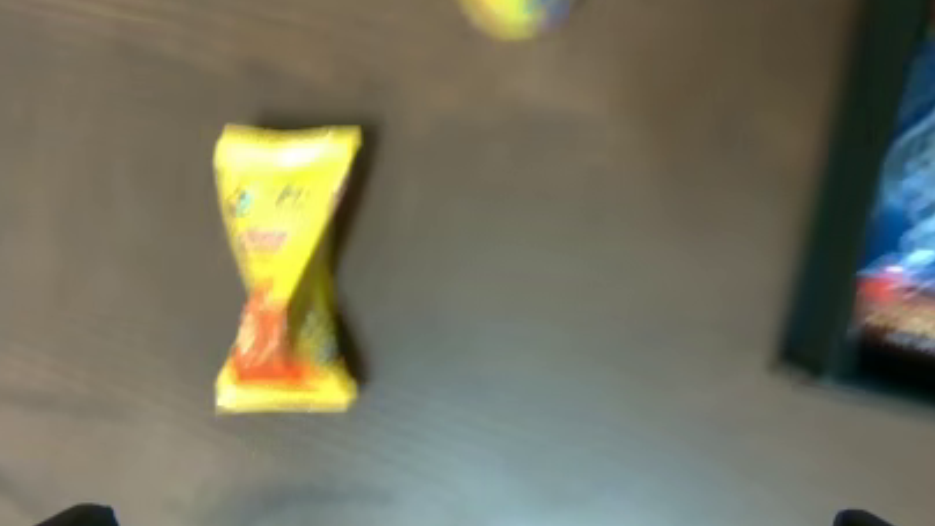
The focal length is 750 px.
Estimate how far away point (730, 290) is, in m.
0.32
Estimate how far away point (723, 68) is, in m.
0.32
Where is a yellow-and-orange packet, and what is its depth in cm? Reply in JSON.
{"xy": [281, 167], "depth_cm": 33.2}
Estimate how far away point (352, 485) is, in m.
0.35
